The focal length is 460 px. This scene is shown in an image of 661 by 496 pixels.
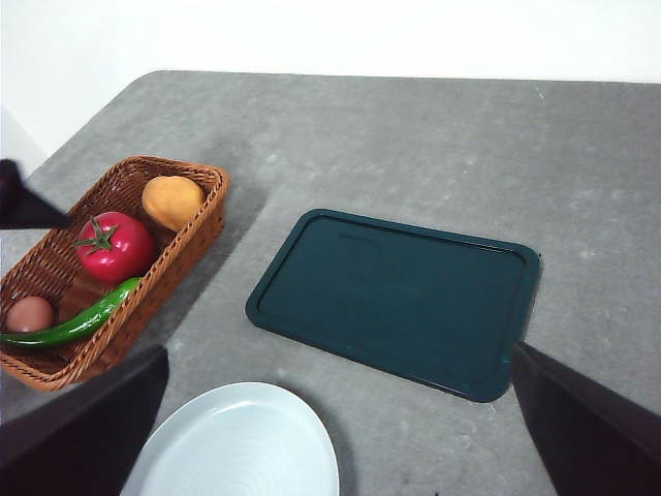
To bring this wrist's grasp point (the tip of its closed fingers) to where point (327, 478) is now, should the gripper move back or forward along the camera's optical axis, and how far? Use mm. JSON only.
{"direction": "forward", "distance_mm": 239}

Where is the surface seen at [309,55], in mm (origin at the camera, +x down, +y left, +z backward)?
(-312, 48, -762)

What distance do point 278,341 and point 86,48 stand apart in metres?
0.862

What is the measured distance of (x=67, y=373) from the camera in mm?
426

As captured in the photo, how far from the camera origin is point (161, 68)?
93.8 centimetres

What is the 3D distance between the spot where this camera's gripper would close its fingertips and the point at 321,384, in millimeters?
317

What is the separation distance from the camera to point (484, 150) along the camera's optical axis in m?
0.566

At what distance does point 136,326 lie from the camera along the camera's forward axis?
49.7 centimetres

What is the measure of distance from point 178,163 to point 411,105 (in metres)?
0.327

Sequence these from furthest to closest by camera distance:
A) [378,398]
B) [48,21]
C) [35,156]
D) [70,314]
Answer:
[35,156]
[48,21]
[70,314]
[378,398]

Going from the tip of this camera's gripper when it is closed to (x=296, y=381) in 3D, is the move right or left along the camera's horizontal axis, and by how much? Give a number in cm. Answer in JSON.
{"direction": "left", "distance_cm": 4.0}

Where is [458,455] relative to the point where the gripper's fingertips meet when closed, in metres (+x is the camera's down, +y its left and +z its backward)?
(0.131, -0.091, -0.237)

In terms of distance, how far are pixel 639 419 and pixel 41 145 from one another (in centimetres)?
150.8

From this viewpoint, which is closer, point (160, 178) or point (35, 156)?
point (160, 178)

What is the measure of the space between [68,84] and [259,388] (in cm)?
101.8

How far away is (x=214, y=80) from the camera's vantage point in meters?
0.857

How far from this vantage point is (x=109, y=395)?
96mm

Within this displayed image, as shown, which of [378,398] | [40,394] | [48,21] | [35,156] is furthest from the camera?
[35,156]

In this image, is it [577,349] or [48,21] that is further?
[48,21]

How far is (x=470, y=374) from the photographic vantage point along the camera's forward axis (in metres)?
0.392

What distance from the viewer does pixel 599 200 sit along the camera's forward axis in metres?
0.477

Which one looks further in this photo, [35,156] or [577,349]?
[35,156]

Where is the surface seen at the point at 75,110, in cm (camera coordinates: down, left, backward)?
(-33.7, 64.9, -115.7)

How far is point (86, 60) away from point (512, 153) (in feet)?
3.041

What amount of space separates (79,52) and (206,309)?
0.798m

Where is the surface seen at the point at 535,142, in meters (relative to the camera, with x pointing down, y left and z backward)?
(-0.124, -0.233, -0.553)

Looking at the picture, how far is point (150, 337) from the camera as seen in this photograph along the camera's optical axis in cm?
50.8
